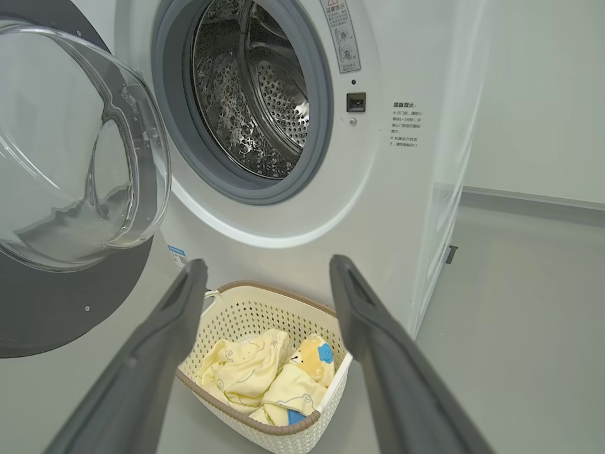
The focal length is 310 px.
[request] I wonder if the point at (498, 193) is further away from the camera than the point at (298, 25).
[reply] yes
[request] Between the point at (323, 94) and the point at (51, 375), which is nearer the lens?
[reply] the point at (323, 94)
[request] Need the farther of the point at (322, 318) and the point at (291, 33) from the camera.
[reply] the point at (322, 318)
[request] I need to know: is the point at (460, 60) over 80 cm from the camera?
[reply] no
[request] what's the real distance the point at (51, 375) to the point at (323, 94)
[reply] about 77.3 cm
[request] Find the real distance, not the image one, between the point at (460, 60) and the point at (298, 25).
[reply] about 17.6 cm
